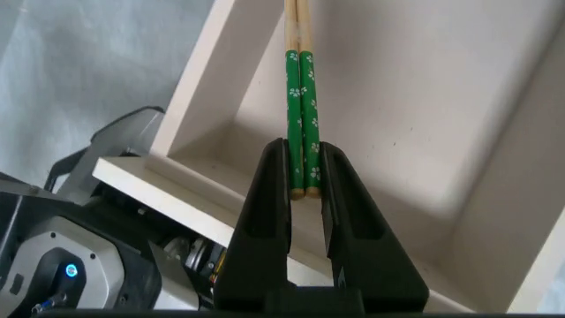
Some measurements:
The spot at (50,22) appears at a camera distance of 0.86m.
The spot at (153,289) appears at a camera distance of 0.31m.
The spot at (320,17) appears at a camera distance of 0.39m.
The spot at (411,165) appears at a camera distance of 0.38m.
The spot at (463,38) appears at a camera distance of 0.36m.
The spot at (69,215) appears at a camera distance of 0.33m.
The spot at (411,165) and the spot at (153,289) sit about 0.35m from each other.
